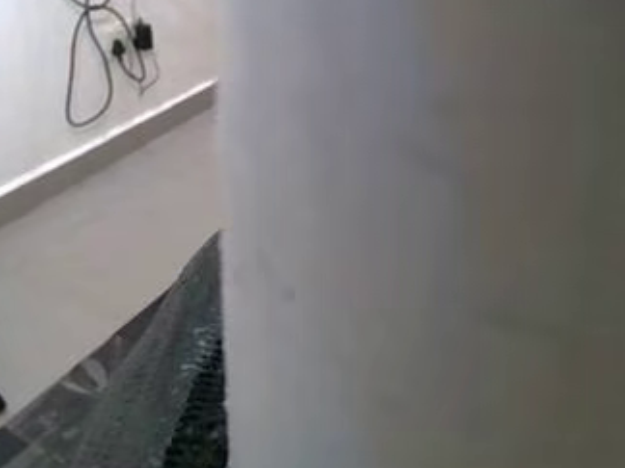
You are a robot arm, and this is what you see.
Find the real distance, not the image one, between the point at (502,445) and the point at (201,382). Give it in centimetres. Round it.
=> 3
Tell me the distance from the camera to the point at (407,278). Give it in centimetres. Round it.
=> 5
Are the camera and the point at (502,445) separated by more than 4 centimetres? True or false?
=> true
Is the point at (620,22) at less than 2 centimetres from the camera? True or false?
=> false
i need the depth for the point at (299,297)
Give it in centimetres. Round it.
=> 6
